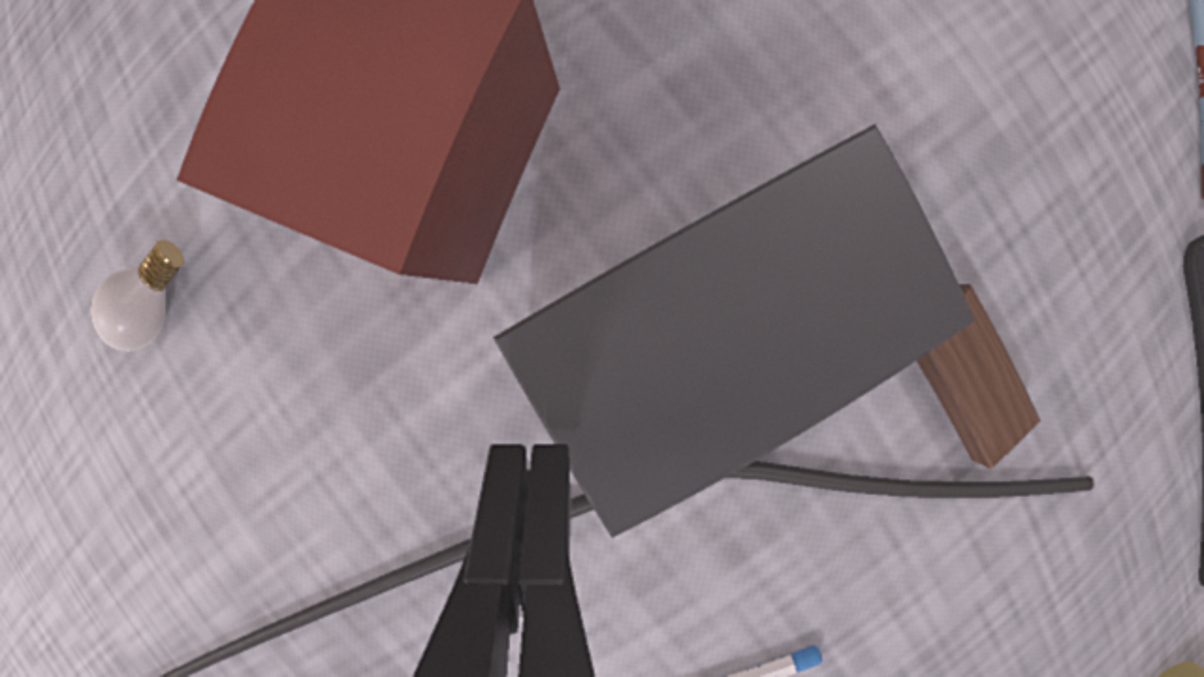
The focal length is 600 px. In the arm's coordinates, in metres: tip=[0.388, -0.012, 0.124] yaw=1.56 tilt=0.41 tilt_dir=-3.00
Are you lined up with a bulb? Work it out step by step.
Bulb: at (136, 299)
Spot straight below the gripper: (562, 413)
Offset right in the image ≈ -0.131 m
Offset up in the image ≈ 0.036 m
Image right, in the arm's axes = (cos(yaw), sin(yaw)) = (cos(1.56), sin(1.56)) = (0.011, 1.000)
Image up, in the arm's axes = (-sin(yaw), cos(yaw)) = (-1.000, 0.011)
Move = offset right × image right + offset up × image up = -0.131 × (0.011, 1.000) + 0.036 × (-1.000, 0.011) = (-0.037, -0.131) m
New position = tip + move = (0.388, -0.012) + (-0.037, -0.131) = (0.351, -0.143) m
Distance to move = √((-0.037)² + (-0.131)²) = 0.136 m
Lined up (within 0.02 m)? 0.136 ≥ 0.02, so no
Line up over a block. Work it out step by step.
Block: at (738, 331)
Spot straight below the gripper: (562, 413)
Offset right in the image ≈ 0.040 m
Offset up in the image ≈ 0.023 m
Image right, in the arm's axes = (cos(yaw), sin(yaw)) = (cos(1.56), sin(1.56)) = (0.011, 1.000)
Image up, in the arm's axes = (-sin(yaw), cos(yaw)) = (-1.000, 0.011)
Move = offset right × image right + offset up × image up = 0.040 × (0.011, 1.000) + 0.023 × (-1.000, 0.011) = (-0.023, 0.040) m
New position = tip + move = (0.388, -0.012) + (-0.023, 0.040) = (0.365, 0.028) m
Distance to move = √((-0.023)² + 0.040²) = 0.046 m
Lined up to begin with (within 0.02 m)? 0.046 ≥ 0.02, so no
